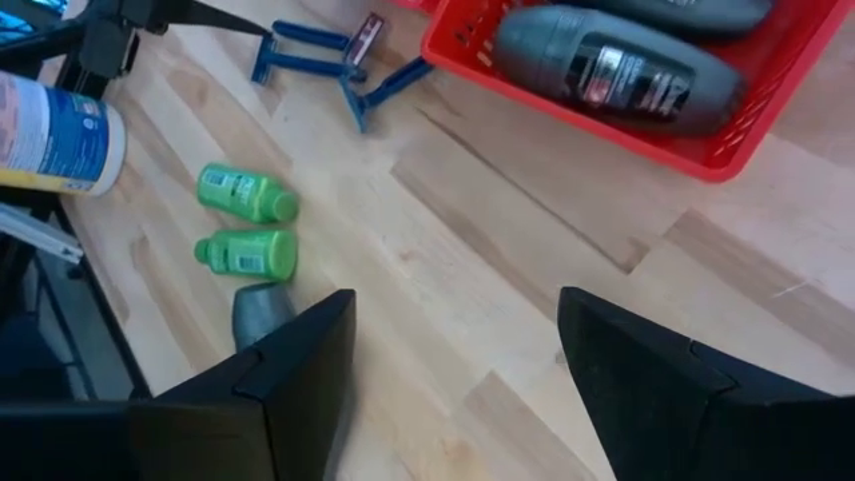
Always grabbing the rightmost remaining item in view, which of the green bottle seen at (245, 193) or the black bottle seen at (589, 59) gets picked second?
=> the green bottle
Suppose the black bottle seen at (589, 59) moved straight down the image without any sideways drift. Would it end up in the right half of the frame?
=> yes
